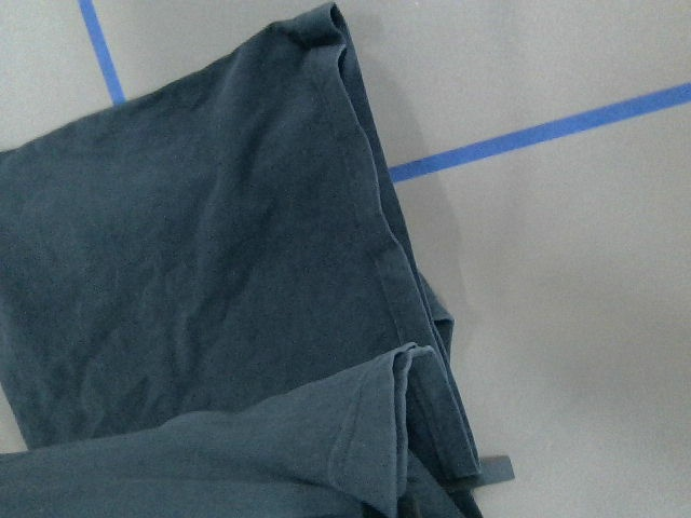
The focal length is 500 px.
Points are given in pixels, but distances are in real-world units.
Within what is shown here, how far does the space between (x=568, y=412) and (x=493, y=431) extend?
0.048 m

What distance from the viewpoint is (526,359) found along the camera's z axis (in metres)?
0.312

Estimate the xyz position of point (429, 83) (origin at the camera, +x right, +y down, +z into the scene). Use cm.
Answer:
(4.8, -10.2, 29.2)

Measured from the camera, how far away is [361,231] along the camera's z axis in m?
0.305

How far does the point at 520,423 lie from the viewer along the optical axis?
0.321 m

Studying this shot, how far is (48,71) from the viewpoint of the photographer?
33.9 cm

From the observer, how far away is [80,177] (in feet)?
1.123

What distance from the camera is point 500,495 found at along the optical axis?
0.334 meters

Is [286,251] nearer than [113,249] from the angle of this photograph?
Yes

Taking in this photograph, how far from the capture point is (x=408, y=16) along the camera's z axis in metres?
0.288

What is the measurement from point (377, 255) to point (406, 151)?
0.214 ft

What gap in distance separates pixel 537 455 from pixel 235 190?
0.259 m

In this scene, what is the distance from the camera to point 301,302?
0.323 metres

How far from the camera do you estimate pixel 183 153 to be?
32.1 cm

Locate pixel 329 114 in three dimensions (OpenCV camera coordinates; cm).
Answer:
(-1.0, -8.5, 29.6)

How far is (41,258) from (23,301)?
3.9 centimetres

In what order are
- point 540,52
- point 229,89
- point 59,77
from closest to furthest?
point 540,52 → point 229,89 → point 59,77

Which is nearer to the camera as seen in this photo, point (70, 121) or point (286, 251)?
point (286, 251)

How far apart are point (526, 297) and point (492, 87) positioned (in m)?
0.126

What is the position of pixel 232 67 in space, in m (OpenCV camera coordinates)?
(-0.070, -0.116, 0.305)

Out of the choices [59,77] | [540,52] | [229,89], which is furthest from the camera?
[59,77]

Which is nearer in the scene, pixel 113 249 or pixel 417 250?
pixel 417 250

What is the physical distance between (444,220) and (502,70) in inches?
3.58
